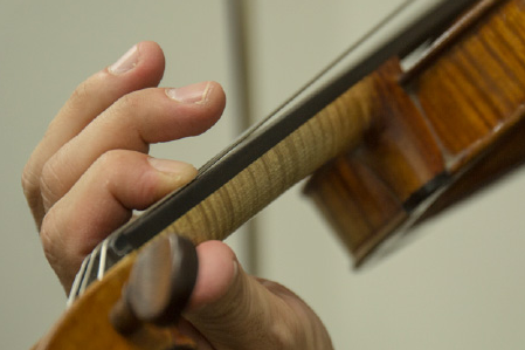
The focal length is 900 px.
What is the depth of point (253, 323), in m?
0.301
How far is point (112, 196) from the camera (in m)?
0.313
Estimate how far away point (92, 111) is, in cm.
34.0
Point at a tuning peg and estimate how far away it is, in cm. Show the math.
Location: (157, 285)
Endpoints: (122, 334), (188, 240)
Span in the image = sqrt((188 - 122)^2 + (334 - 240)^2) = 115 px
True span: about 3.2 cm
Depth = focal length * true span / span in the image = 900 * 3.2 / 115 = 25.0 cm
